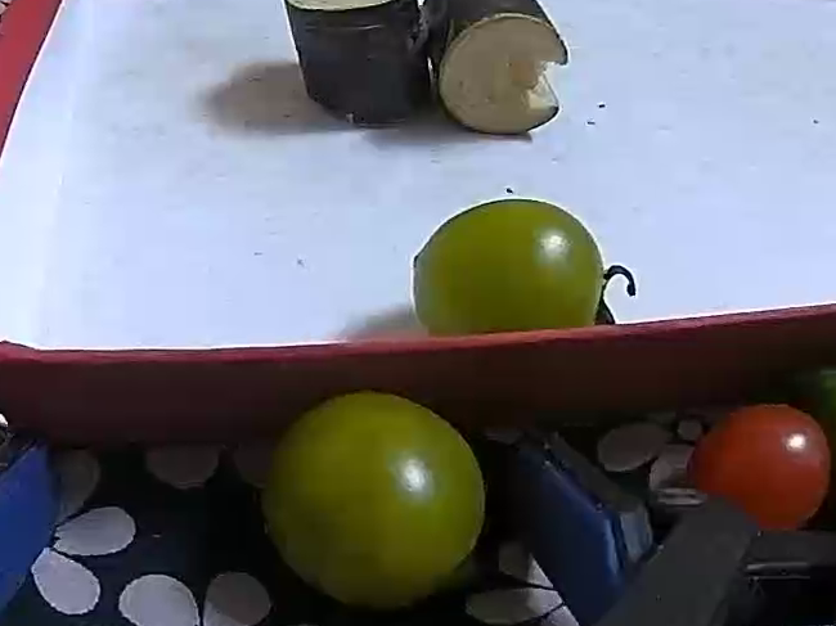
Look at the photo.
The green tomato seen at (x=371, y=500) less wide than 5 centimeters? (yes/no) yes
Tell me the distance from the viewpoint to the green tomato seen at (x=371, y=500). 13.1 centimeters
